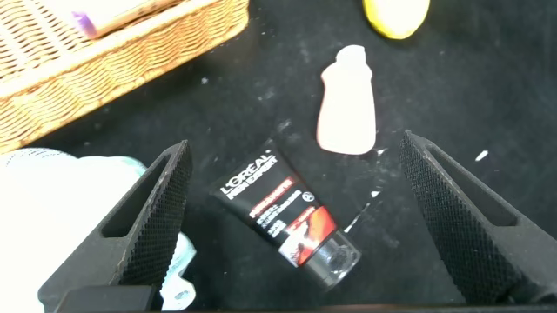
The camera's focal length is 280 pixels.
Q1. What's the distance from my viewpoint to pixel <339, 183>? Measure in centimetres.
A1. Around 27.3 cm

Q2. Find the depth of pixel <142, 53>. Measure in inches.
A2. Around 8.9 in

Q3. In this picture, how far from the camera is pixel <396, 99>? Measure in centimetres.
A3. Around 31.6 cm

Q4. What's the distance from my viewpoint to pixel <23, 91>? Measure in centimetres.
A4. Around 18.0 cm

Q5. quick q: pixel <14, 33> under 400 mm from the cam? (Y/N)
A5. Y

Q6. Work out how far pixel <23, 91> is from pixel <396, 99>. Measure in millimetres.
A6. Around 331 mm

